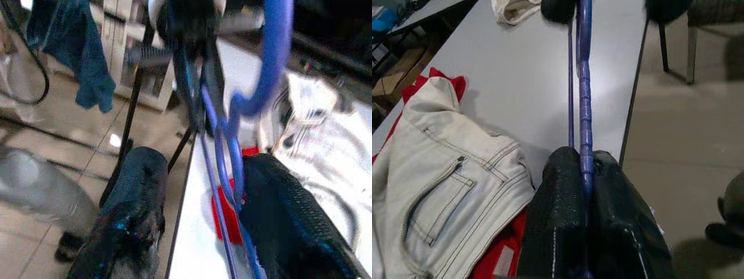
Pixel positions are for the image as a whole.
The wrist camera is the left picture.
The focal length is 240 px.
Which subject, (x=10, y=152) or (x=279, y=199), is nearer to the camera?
(x=279, y=199)

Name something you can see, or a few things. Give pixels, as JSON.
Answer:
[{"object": "blue wire", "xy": [233, 157]}]

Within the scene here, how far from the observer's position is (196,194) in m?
0.33

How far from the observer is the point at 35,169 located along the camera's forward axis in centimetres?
42.5

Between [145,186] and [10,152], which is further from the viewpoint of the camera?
[10,152]

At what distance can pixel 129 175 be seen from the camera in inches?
2.90

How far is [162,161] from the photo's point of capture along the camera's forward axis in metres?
0.09

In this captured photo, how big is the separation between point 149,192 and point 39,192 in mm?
450

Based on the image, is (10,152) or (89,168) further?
(89,168)

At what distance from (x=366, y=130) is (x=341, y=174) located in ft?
0.24

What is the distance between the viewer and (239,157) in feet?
0.30

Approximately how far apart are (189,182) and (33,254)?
30.69 inches

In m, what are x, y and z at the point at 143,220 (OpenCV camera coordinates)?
(-0.011, 0.022, 0.062)

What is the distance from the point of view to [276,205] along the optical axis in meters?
0.07

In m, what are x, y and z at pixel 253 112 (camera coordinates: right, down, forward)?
(0.019, -0.007, 0.066)

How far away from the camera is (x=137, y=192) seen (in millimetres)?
67

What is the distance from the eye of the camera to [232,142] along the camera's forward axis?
3.61 inches

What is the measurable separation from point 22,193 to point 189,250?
31.5 centimetres
